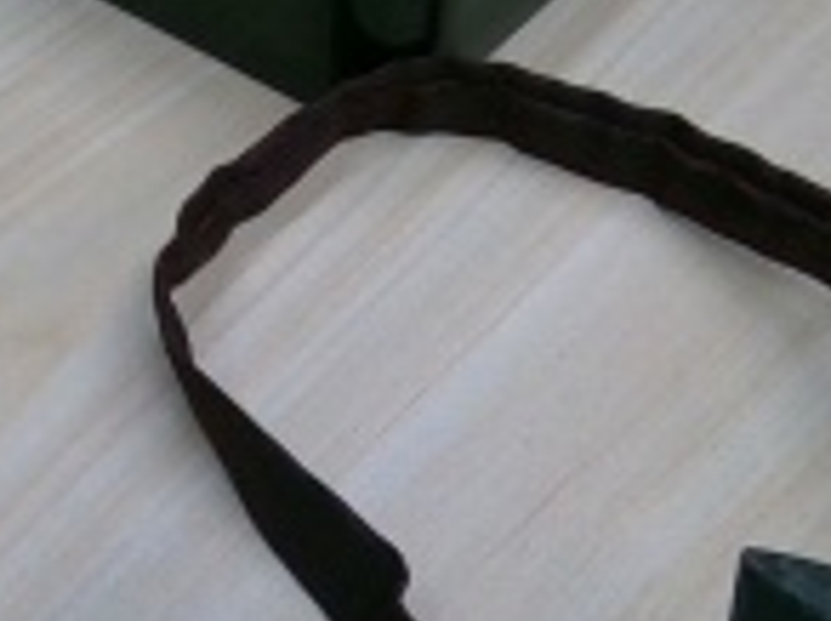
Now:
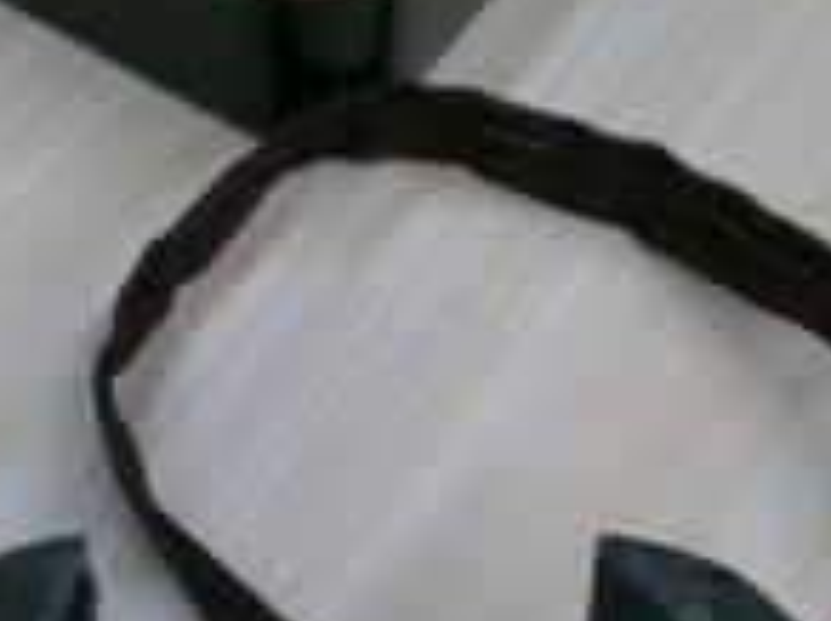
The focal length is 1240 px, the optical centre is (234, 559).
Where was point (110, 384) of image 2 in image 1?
[169, 292]
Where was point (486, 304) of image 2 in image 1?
[515, 249]
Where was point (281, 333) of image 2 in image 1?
[327, 263]
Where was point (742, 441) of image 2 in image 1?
[747, 370]
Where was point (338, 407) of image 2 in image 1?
[374, 324]
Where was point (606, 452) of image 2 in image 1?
[618, 373]
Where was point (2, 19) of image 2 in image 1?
[105, 14]
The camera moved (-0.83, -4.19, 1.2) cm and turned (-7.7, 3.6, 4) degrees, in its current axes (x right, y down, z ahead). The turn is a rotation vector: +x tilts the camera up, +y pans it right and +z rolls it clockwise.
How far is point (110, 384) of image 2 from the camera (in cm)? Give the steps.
Same point in image 1: (169, 292)
Lens distortion: small
With the camera's turn undone = (169, 292) rotated by (7.7, -3.6, -4) degrees = (61, 118)
Disparity in y = 118 − 384 = -266 px
Pixels from centre = 118 − 559 = -441 px
Depth = (focal length × move down − pixels from centre × move ahead) ÷ disparity = (1240 × (-4.19) − (-441) × 1.2) ÷ (-266) = (-5195.6 − (-529.2)) ÷ (-266) = -4666.4 ÷ (-266) = 17.5 cm
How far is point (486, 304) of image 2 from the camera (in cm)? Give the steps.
Same point in image 1: (515, 249)
Lens distortion: small
With the camera's turn undone = (515, 249) rotated by (7.7, -3.6, -4) degrees = (416, 53)
Disparity in y = 53 − 304 = -251 px
Pixels from centre = 53 − 559 = -506 px
Depth = (focal length × move down − pixels from centre × move ahead) ÷ disparity = (1240 × (-4.19) − (-506) × 1.2) ÷ (-251) = (-5195.6 − (-607.2)) ÷ (-251) = -4588.4 ÷ (-251) = 18.3 cm
